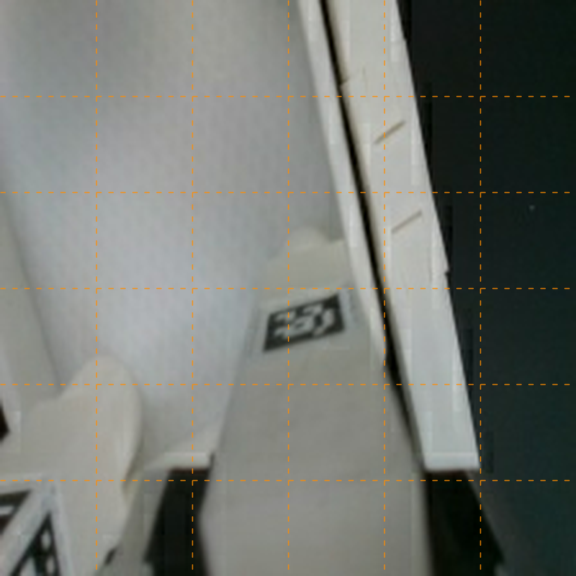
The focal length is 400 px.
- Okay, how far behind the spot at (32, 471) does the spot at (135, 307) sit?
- approximately 5.7 cm
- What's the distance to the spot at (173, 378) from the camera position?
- approximately 18.7 cm
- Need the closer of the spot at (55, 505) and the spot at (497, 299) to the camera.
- the spot at (55, 505)
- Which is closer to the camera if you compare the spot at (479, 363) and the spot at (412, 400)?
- the spot at (412, 400)
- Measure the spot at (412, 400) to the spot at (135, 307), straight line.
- approximately 12.2 cm
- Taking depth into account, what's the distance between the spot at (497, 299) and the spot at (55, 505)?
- approximately 17.7 cm
